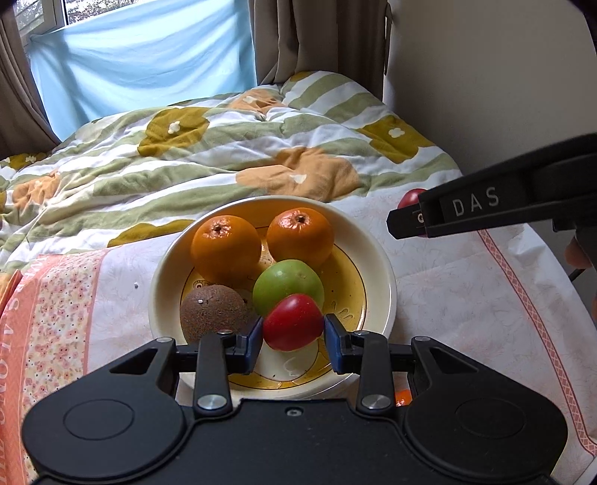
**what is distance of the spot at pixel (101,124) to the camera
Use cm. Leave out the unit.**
84.9

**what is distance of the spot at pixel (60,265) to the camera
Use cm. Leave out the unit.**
28.0

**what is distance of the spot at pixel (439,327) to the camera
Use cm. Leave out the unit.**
22.1

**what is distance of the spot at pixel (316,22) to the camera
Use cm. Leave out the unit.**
80.3

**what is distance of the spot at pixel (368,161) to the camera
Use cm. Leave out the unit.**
66.5

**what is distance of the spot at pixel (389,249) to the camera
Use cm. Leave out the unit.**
27.7

